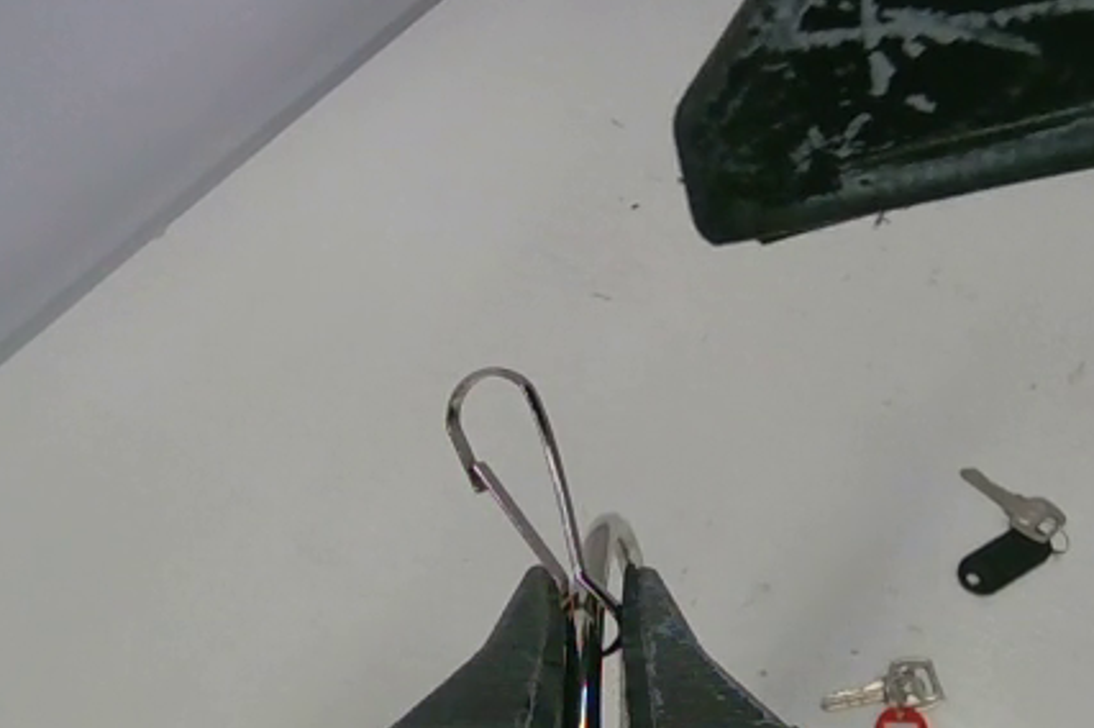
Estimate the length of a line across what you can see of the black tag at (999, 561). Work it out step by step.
True size ≈ 4.0 cm
Endpoints: (965, 584), (1034, 540)
Apparent size = √((1034 - 965)² + (584 - 540)²) = 82 px
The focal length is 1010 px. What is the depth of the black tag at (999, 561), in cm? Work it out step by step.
Depth = focal length · true size / apparent size = 1010 · 4.0 / 82 = 49.3 cm
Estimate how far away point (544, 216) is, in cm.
62.9
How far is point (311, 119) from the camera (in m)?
0.71
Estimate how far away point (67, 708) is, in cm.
48.8
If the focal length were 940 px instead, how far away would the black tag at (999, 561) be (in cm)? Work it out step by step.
Depth = focal length · true size / apparent size = 940 · 4.0 / 82 = 45.9 cm
